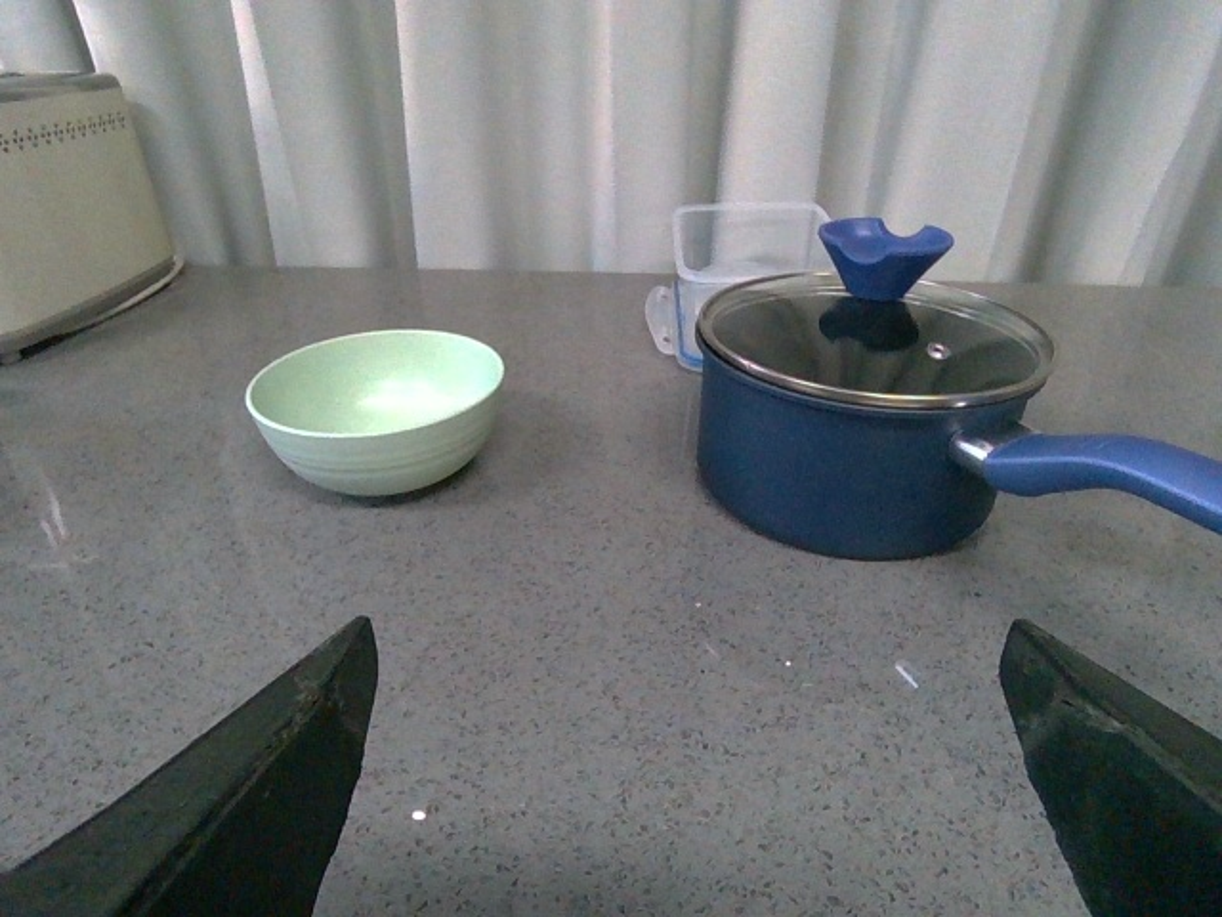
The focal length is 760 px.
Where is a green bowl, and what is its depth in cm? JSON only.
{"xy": [375, 411], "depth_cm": 46.1}
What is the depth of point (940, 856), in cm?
23.0
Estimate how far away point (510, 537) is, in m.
0.375
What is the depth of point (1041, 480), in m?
0.287
